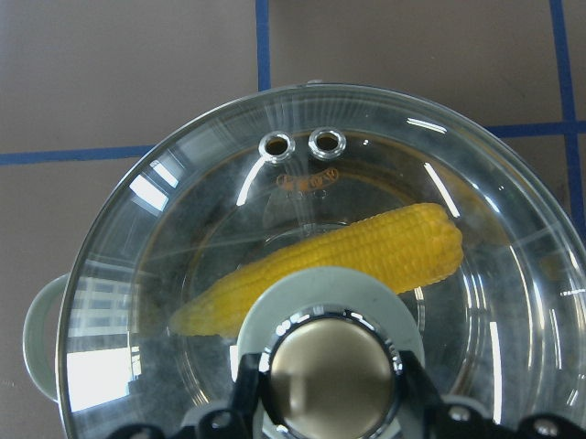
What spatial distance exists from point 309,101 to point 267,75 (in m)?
0.139

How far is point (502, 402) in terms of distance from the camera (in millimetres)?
209

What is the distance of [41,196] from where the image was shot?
349 millimetres

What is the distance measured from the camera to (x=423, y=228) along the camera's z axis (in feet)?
0.763

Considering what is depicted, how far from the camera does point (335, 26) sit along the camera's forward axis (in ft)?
1.144

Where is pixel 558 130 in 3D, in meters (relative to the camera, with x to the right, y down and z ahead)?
(0.204, -0.068, 0.331)

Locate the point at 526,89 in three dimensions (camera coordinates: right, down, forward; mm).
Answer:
(181, -102, 335)

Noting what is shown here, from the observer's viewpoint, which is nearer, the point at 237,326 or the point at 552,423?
the point at 552,423

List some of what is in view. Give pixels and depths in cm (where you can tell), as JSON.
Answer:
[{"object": "glass", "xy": [367, 257]}, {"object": "beige knob", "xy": [329, 375], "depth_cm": 13.8}]

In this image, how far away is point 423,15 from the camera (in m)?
0.346

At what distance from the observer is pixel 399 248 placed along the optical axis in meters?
0.233

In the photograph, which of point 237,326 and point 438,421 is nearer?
point 438,421

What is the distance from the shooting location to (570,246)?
0.632ft

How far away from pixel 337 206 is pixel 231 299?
0.087 metres

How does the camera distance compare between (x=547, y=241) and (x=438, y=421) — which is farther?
(x=547, y=241)

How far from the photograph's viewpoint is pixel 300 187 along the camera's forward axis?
10.12 inches

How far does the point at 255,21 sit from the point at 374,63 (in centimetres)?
10.5

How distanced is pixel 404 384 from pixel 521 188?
11.7 cm
